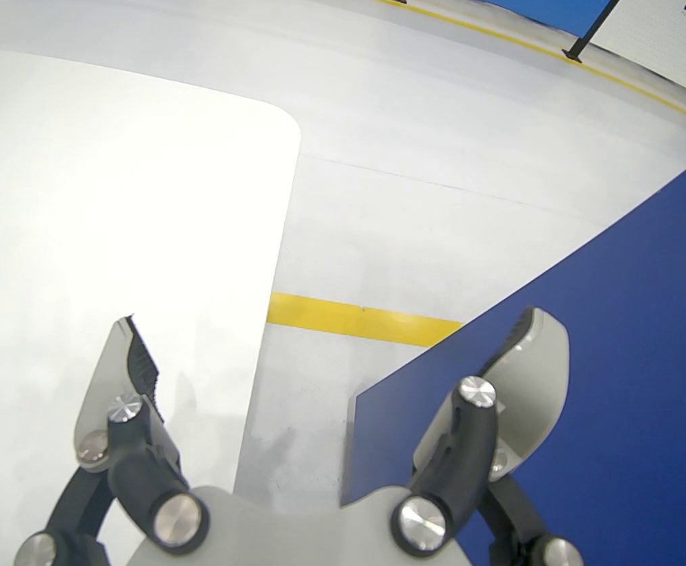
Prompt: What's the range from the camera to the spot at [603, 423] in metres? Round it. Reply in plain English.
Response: Roughly 0.2 metres from the viewpoint.

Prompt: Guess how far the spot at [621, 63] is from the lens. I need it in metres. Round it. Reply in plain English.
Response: 2.5 metres.

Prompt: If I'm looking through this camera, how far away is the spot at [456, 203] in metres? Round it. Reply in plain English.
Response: It's about 1.3 metres away.

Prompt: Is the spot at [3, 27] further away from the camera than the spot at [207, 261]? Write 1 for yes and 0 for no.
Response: 1

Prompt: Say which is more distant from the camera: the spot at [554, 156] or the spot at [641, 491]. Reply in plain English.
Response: The spot at [554, 156], it's more distant.

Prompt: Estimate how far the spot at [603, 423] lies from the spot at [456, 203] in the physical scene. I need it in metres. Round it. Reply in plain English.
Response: Roughly 1.2 metres in a straight line.

